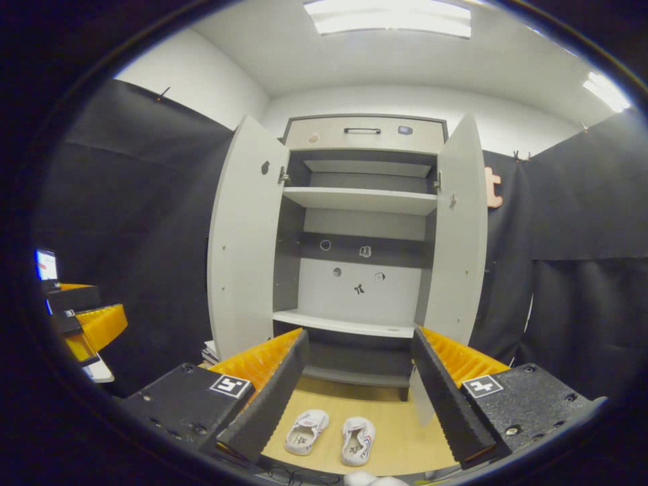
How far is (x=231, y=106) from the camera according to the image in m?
1.61

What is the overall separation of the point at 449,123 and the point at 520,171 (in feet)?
2.19

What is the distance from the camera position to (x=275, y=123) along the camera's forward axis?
182.1cm

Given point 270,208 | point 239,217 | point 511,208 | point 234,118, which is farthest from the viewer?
point 234,118

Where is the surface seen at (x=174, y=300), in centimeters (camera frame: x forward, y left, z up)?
(85.6, 75.0, -30.5)

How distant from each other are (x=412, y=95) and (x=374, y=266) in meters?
1.67

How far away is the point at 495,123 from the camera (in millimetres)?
1008

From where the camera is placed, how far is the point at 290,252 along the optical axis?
0.78 m

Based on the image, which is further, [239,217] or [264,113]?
[264,113]

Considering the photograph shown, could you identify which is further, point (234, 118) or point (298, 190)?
point (234, 118)

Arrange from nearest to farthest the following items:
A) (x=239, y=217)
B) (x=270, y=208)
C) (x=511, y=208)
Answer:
(x=239, y=217) → (x=270, y=208) → (x=511, y=208)

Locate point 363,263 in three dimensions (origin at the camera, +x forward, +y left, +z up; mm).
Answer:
(812, -148, -89)

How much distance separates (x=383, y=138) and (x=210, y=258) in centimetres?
57.2

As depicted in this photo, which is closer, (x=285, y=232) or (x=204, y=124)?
(x=285, y=232)

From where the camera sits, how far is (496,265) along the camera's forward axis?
0.89 m

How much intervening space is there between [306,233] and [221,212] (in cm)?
48.9

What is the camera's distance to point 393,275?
2.560ft

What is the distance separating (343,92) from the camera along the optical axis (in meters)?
1.58

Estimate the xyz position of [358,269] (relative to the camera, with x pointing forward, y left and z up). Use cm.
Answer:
(81.5, -12.8, -11.5)

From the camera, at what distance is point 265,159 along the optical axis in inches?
20.62

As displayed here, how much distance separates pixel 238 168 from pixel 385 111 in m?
1.49

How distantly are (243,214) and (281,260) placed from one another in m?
0.27

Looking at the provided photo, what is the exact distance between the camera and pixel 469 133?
29.5cm
